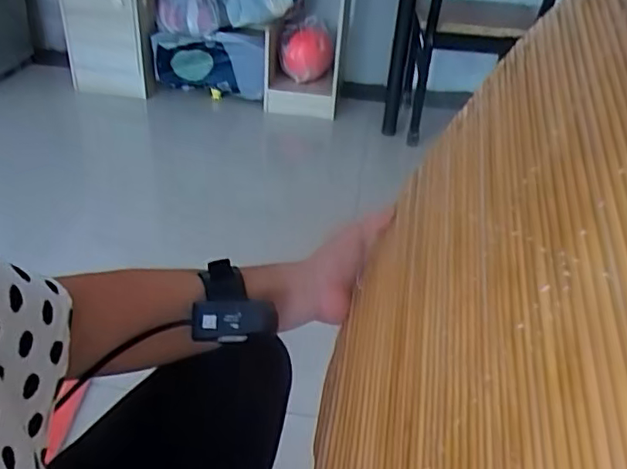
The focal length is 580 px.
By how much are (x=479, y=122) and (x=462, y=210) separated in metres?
0.10

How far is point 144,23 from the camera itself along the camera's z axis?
5.732 ft

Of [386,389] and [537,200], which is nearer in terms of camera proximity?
[537,200]

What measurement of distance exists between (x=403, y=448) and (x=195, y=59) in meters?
1.61

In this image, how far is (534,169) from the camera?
410 mm

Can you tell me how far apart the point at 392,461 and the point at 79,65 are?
1.82 meters

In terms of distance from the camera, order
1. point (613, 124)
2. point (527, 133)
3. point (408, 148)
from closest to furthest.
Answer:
point (613, 124), point (527, 133), point (408, 148)

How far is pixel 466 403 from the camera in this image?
357 mm

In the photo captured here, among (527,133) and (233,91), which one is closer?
(527,133)

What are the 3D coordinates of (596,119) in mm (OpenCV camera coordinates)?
(185, -75, 381)

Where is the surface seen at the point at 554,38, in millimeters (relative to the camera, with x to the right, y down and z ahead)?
(193, -158, 468)

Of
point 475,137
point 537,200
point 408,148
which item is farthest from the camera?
point 408,148

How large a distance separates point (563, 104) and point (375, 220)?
22.1 centimetres

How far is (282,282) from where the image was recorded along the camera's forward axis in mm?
536

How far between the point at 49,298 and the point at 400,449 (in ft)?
0.88

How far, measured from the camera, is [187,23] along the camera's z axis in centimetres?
174.8

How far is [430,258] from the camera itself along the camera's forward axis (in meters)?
0.49

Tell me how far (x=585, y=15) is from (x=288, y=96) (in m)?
1.40

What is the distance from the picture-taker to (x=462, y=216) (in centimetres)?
47.6

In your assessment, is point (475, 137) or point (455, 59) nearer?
point (475, 137)

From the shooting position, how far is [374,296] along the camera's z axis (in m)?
0.53

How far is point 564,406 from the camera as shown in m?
0.29

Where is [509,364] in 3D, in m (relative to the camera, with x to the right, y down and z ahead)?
(0.115, 0.077, 0.344)
